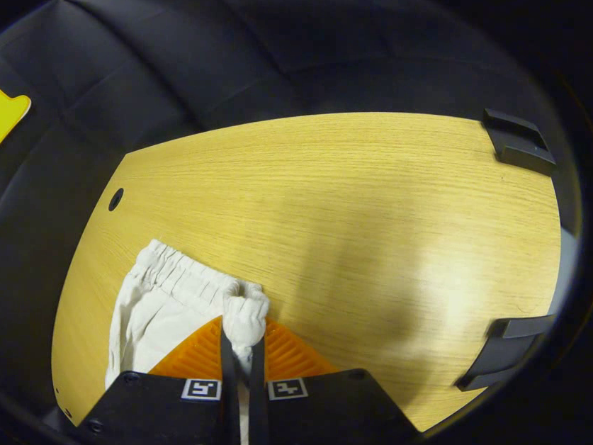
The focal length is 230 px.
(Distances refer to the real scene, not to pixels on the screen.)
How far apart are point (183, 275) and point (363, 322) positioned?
0.464 feet

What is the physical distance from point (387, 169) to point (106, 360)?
1.282 ft

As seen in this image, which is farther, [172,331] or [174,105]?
[174,105]

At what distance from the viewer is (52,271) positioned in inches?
10.50

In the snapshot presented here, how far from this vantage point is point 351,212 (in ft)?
0.49

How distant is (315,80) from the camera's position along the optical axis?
399 mm

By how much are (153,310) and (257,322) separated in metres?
0.11

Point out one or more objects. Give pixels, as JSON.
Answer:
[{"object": "gathered waist", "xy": [244, 315]}]

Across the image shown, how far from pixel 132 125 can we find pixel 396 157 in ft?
1.81

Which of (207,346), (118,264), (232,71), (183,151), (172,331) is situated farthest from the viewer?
(232,71)

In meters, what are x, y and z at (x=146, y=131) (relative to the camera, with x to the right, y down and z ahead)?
(-0.350, -0.261, 0.420)

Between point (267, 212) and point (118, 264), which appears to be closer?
point (267, 212)

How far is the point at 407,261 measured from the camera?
0.12m

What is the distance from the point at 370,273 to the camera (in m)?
0.13

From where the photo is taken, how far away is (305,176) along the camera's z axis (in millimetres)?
178

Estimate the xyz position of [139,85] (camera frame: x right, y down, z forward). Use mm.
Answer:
(-331, -372, 337)

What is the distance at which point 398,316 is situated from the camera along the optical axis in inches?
4.28

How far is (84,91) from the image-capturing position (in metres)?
0.24
